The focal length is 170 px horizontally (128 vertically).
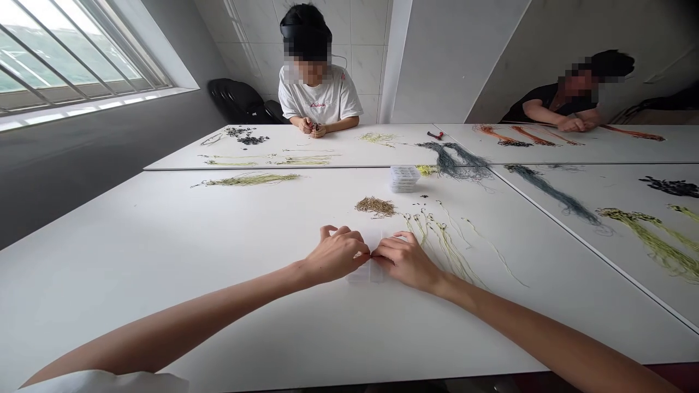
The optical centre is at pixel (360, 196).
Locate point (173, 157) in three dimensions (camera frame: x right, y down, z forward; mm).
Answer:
(-705, -195, 649)

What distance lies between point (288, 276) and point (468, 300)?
0.251 meters

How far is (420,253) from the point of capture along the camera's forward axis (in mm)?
287

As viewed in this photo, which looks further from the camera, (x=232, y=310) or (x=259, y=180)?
(x=259, y=180)

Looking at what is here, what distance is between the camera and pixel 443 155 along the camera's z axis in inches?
26.81

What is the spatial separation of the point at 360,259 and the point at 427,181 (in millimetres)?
398

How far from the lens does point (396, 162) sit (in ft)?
2.072

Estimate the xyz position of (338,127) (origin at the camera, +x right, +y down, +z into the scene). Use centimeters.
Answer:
(-11.4, -47.1, 88.6)

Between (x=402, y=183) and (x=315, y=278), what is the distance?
0.352m

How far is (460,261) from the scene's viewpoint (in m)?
0.343

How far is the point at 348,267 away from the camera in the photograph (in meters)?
0.269

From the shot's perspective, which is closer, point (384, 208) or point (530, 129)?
point (384, 208)

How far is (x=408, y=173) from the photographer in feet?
1.473

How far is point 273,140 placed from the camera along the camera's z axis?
798 millimetres

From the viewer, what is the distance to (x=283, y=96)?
34.57 inches

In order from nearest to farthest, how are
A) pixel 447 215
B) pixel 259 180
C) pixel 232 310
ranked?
1. pixel 232 310
2. pixel 447 215
3. pixel 259 180

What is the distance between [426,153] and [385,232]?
50.7 cm

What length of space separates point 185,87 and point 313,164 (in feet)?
4.063

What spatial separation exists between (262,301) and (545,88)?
186.7 cm

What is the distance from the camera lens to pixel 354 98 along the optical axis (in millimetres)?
885

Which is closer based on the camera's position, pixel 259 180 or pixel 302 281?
pixel 302 281

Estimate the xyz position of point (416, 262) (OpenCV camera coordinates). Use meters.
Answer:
(0.087, 0.137, 0.266)

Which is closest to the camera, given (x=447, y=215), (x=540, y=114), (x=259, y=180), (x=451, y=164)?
(x=447, y=215)
